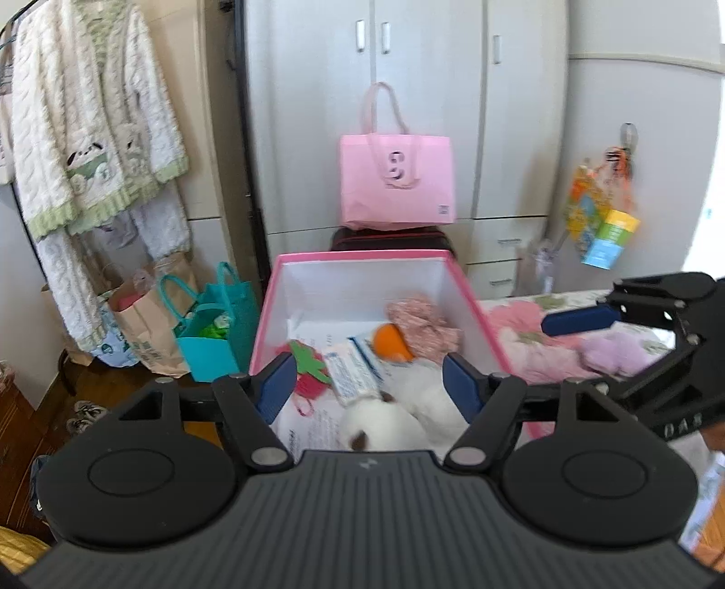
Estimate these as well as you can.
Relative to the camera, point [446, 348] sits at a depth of 34.7 centimeters.
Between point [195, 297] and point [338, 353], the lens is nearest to point [338, 353].
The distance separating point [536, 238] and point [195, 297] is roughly 127.6 centimeters.
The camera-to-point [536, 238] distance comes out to 123.1 centimeters.
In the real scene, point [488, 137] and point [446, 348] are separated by 88.4 centimeters, point to point.
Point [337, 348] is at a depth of 38.2 centimeters.
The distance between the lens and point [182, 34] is 72.4 centimeters.
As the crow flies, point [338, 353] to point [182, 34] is 105.7 centimeters.
